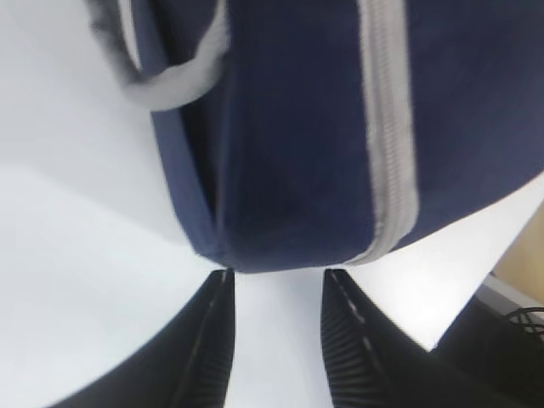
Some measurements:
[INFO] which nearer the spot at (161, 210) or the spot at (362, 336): The spot at (362, 336).
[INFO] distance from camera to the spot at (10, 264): 28.9 cm.
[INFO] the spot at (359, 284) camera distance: 33.1 cm.
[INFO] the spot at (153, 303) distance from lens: 30.4 cm.
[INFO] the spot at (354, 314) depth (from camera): 9.0 cm.
